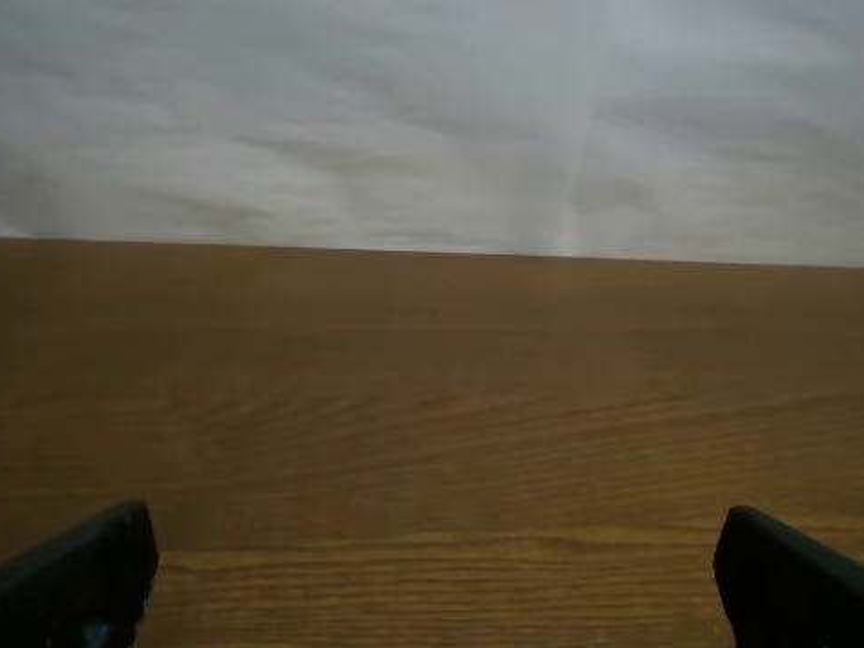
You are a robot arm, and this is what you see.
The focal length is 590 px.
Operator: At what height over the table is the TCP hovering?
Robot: 0.172 metres
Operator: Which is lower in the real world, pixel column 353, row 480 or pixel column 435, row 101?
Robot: pixel column 353, row 480
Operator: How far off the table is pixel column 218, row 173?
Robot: 0.074 metres
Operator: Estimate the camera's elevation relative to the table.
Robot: 0.251 metres
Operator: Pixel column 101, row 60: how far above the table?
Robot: 0.169 metres
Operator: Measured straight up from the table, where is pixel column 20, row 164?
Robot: 0.073 metres
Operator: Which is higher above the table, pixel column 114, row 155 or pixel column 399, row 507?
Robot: pixel column 114, row 155
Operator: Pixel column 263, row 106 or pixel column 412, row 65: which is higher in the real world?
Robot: pixel column 412, row 65
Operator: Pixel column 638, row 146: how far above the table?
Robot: 0.129 metres
